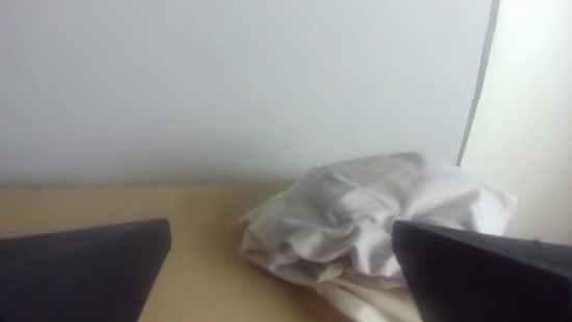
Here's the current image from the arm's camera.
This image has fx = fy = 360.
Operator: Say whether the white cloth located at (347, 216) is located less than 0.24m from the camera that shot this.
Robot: No.
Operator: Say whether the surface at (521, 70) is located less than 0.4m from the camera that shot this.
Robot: No.
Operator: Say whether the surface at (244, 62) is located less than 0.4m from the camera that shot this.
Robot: No.
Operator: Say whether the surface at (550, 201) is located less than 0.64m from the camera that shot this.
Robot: No.
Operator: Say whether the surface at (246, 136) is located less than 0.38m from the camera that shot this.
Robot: No.
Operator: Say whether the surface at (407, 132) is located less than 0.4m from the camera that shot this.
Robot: No.
